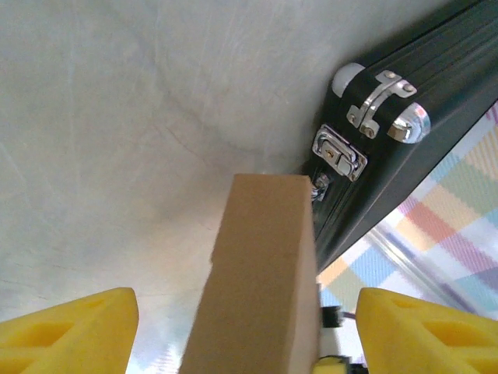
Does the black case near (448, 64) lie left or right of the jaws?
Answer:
Hmm, right.
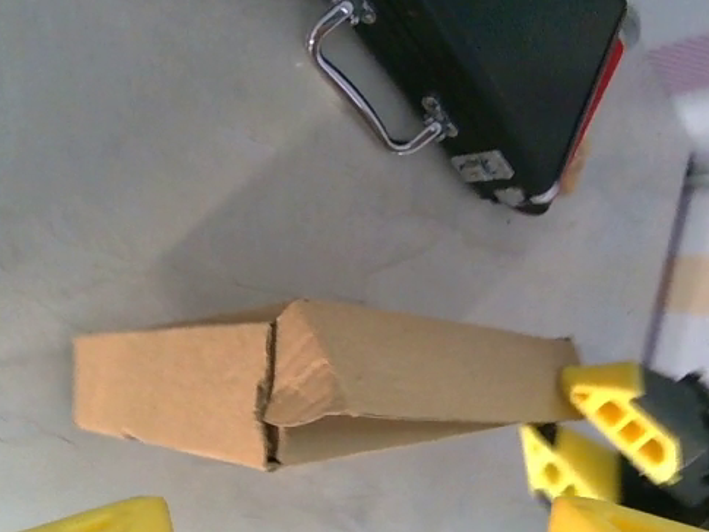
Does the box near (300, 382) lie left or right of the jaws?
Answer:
Hmm, left.
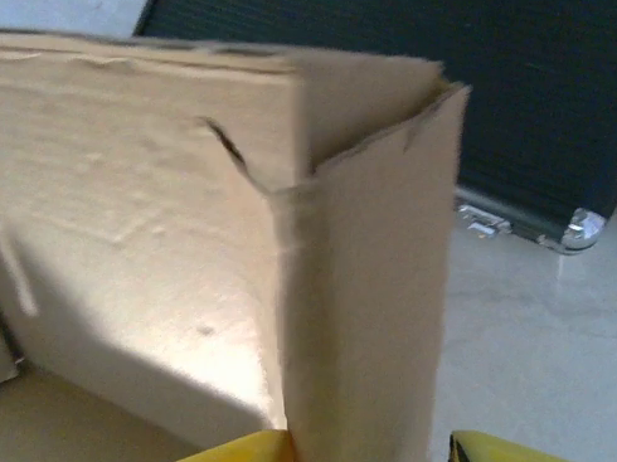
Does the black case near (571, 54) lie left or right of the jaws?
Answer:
Hmm, right.
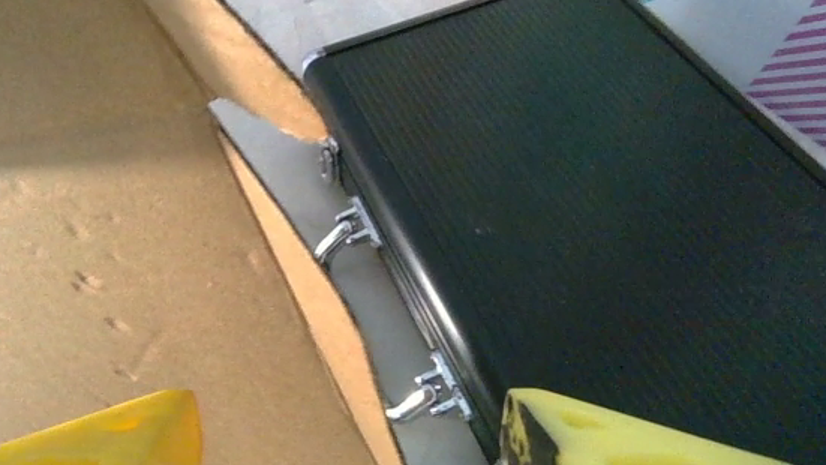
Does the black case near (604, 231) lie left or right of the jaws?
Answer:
Hmm, right.
